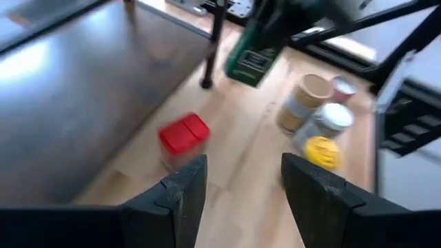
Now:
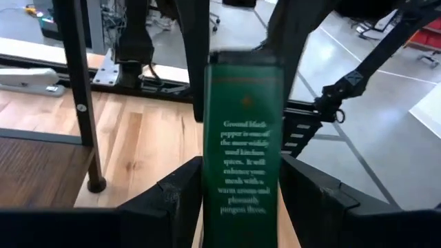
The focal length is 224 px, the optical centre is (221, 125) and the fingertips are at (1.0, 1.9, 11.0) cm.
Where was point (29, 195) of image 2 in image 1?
[171, 53]
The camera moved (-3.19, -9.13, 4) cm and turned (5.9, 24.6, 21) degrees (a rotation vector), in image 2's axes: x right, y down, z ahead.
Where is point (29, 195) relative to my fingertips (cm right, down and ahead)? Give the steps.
Same point in image 1: (171, 53)
Lens distortion: small
With the camera's turn undone = (171, 53) rotated by (-5.9, -24.6, -21) degrees = (31, 111)
Shift in y = 111 − 195 = -84 px
Pixels from centre = 111 − 125 = -14 px
Depth = (focal length × move down − pixels from centre × move ahead) ÷ shift = (224 × (-9.13) − (-14) × 4) ÷ (-84) = (-2045.12 − (-56)) ÷ (-84) = -1989.12 ÷ (-84) = 23.7 cm
Right of the camera ≈ -20.6 cm
Down from the camera ≈ 7.5 cm
Offset = (right, down, depth) − fingertips = (-20.6, 7.5, 23.7) − (1.0, 1.9, 11.0) = (-21.6, 5.6, 12.7) cm
Between the fingers? no
